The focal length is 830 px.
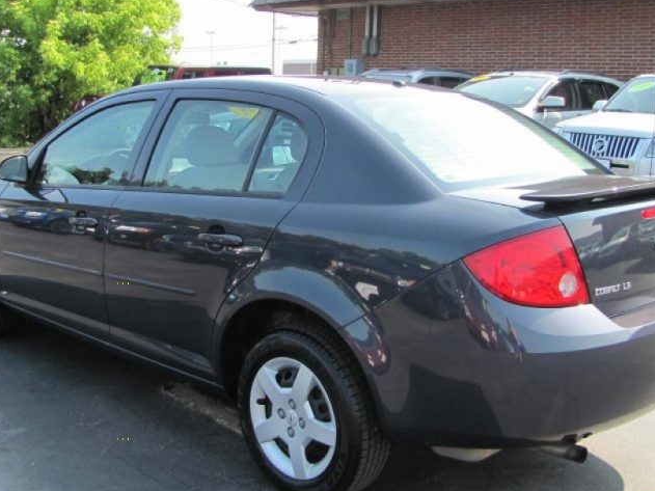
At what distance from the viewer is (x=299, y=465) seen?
325cm

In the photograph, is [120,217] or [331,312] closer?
[331,312]

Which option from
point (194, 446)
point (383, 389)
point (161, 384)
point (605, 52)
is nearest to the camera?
point (383, 389)

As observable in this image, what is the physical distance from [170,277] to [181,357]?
36 cm

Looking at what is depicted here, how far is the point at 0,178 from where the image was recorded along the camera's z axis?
4956mm

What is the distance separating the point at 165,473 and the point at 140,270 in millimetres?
917

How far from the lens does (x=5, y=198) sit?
191 inches

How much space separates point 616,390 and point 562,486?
81 cm

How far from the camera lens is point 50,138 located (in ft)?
15.7

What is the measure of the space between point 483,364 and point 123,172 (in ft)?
7.28

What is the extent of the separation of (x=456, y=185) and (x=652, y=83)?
26.2ft

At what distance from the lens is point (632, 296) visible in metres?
3.06

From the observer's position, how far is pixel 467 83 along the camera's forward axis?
12.3 meters

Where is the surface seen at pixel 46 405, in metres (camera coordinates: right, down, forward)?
(-1.42, 0.81, 4.22)

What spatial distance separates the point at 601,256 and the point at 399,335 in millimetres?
762

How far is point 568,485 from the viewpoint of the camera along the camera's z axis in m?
3.48

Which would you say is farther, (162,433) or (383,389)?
(162,433)

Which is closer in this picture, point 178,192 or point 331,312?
point 331,312

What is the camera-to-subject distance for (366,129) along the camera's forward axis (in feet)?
10.8

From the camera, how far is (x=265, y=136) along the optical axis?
11.8ft

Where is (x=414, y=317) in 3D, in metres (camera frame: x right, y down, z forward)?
(0.30, 0.24, 2.84)

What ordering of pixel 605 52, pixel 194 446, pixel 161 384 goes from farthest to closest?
pixel 605 52 > pixel 161 384 > pixel 194 446

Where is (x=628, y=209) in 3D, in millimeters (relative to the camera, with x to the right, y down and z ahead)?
(1112, -134, 3082)
